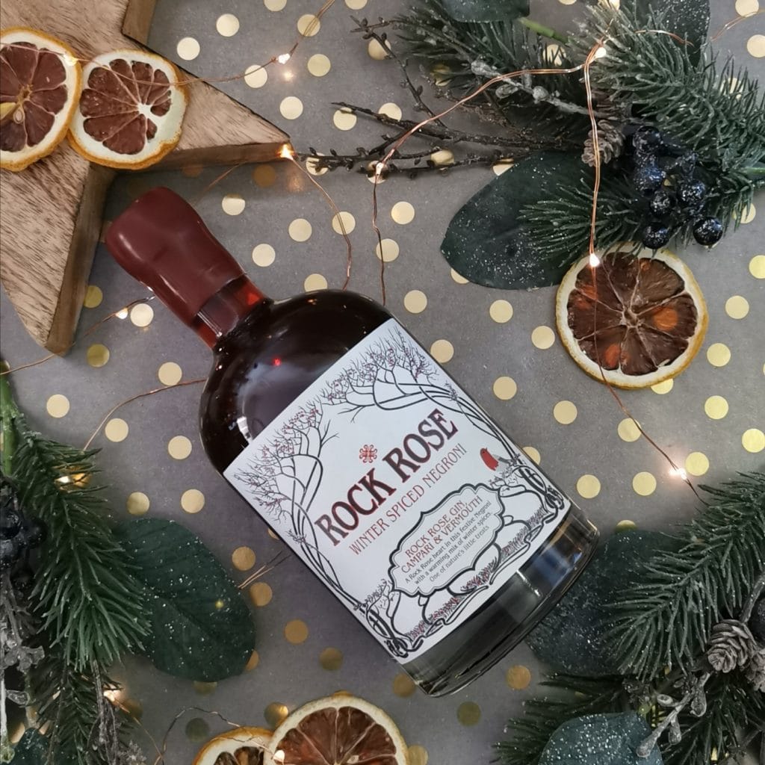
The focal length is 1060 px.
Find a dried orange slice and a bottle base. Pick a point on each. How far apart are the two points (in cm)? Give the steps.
Dried orange slice: at (632, 317), depth ≈ 42.0 cm
Bottle base: at (508, 610), depth ≈ 37.5 cm
Difference across the image ≈ 11.9 cm
Depth difference = 42.0 - 37.5 = 4.5 cm
Total distance = √(difference across the image² + depth difference²) = √(11.9² + 4.5²) = 12.7 cm
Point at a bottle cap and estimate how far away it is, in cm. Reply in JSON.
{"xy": [170, 252], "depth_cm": 34.9}
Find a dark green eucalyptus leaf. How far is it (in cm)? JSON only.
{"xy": [187, 602], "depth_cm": 41.2}
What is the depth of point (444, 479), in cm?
35.4
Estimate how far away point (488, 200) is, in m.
0.426
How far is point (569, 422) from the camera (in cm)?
43.0
